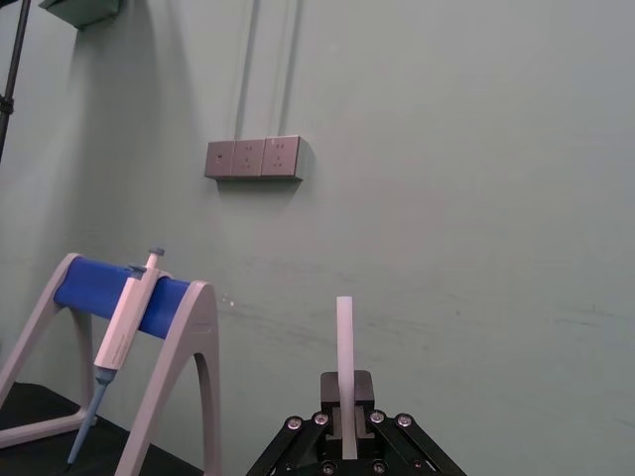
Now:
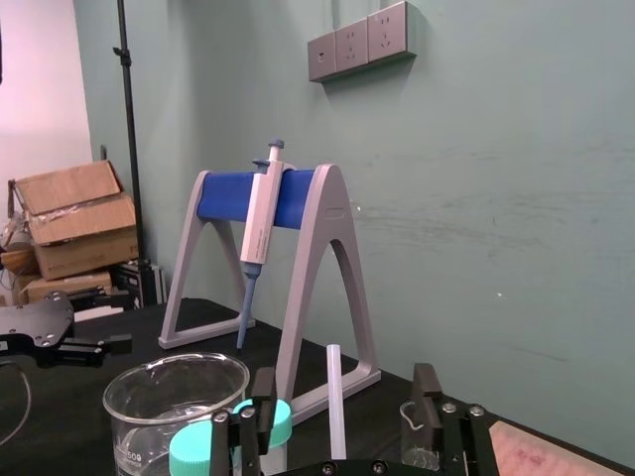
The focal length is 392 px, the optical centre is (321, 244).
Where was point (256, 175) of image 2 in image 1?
[129, 279]
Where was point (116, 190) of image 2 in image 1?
out of view
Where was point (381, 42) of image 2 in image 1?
[274, 162]
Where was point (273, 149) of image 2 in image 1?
[152, 256]
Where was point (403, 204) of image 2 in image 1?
[273, 307]
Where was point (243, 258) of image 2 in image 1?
[98, 362]
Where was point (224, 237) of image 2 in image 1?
[81, 324]
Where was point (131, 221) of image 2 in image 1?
out of view
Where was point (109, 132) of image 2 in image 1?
out of view
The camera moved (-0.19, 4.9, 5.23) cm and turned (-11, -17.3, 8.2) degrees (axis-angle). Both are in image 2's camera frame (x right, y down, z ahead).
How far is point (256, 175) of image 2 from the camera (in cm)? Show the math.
Match in image 1: (129, 279)
Lens distortion: small
Without the rotation = (129, 279) rotated by (11, 17.3, -8.2) degrees = (262, 220)
Parallax in y = 220 - 175 = 45 px
Pixels from centre = 220 - 244 = -24 px
Depth = (focal length · move down - pixels from centre · move ahead) / parallax = (392 · 4.9 - (-24) · 5.23) / 45 = (1920.8 - (-125.52)) / 45 = 2046.32 / 45 = 45.5 cm
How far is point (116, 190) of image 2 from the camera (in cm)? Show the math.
Match in image 1: out of view, so can't triangulate
Depth by eye ≈ 173.4 cm
